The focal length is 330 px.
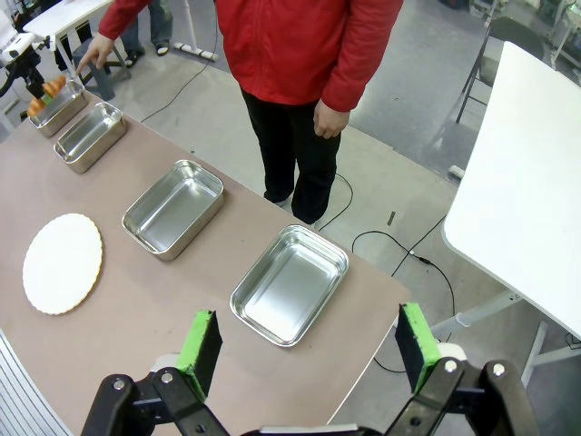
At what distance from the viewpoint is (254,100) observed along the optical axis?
100.1 centimetres

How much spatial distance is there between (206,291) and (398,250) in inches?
47.36

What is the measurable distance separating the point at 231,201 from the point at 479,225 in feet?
1.71

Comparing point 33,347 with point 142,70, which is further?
point 142,70

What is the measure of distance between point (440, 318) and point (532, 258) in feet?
2.90

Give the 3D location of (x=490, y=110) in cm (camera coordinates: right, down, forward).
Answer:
(59.3, -33.9, 80.9)

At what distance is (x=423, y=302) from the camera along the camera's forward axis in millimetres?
1418

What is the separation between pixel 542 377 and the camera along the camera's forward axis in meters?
1.19

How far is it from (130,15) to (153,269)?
2.028 feet

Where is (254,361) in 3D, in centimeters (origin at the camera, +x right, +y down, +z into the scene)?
(-5.9, 22.1, 49.4)

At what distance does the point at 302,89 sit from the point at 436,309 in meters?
1.17

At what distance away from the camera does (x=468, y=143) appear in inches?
74.62

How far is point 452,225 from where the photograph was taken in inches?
24.38

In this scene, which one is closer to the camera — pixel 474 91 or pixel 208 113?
pixel 208 113

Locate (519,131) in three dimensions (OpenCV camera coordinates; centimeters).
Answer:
(67.0, -27.3, 77.0)

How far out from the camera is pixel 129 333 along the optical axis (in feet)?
1.67

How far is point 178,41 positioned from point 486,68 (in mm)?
2410

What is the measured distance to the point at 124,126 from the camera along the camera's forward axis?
0.71 metres

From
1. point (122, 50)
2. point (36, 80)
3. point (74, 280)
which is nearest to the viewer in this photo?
point (74, 280)

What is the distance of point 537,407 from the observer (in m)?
1.11

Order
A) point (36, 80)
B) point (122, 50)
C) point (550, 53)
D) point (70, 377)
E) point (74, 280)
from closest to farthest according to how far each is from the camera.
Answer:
point (70, 377) → point (74, 280) → point (36, 80) → point (550, 53) → point (122, 50)

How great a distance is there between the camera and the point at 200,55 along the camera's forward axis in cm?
231.8
